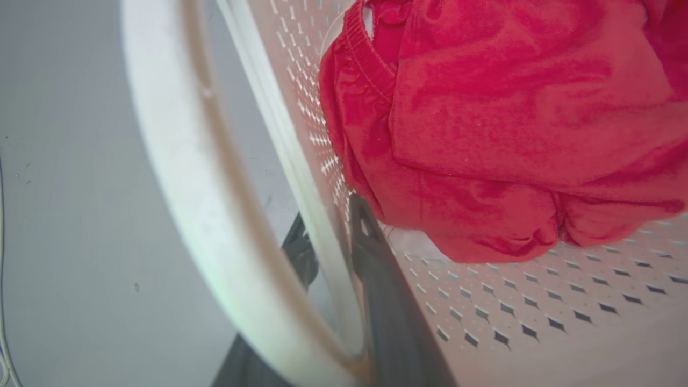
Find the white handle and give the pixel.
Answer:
(188,188)

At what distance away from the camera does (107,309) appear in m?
0.248
